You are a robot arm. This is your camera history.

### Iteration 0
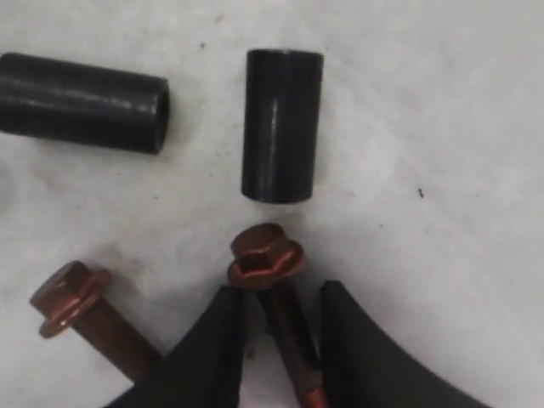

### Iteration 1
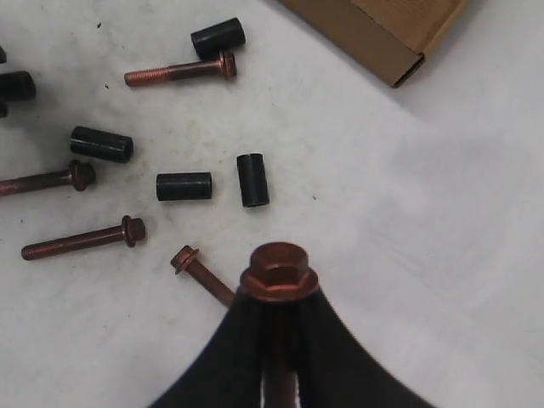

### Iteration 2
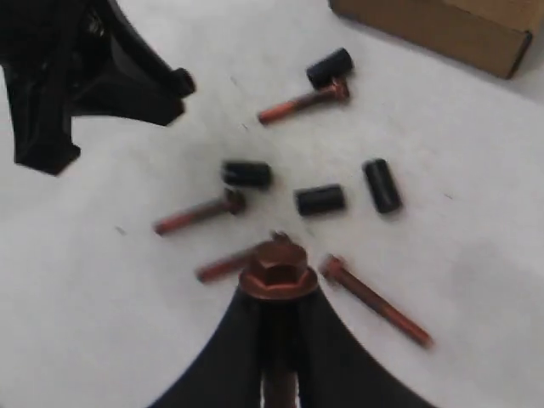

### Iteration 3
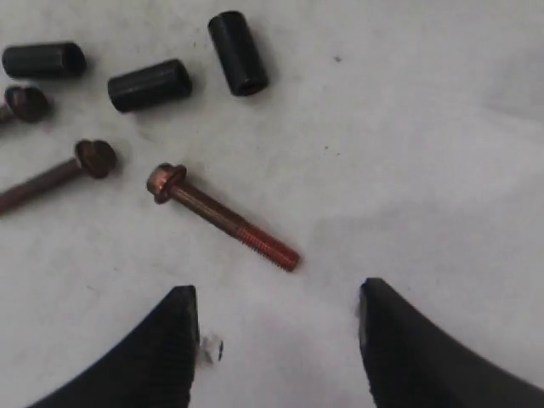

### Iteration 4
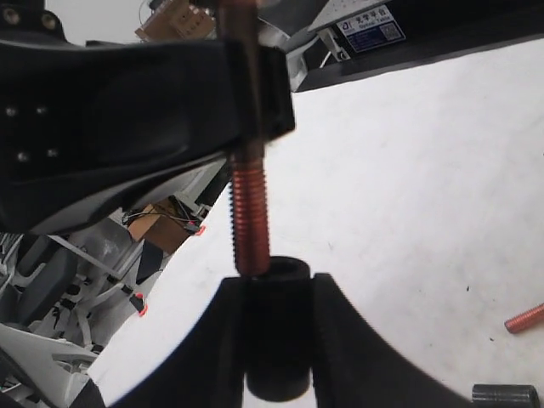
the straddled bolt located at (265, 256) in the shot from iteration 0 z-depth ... 4 inches
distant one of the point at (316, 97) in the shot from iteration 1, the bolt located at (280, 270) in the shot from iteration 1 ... the point at (316, 97) in the shot from iteration 1
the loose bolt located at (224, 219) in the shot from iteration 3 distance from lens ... 7 inches
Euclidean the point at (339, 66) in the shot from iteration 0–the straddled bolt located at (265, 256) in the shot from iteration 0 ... 2 inches
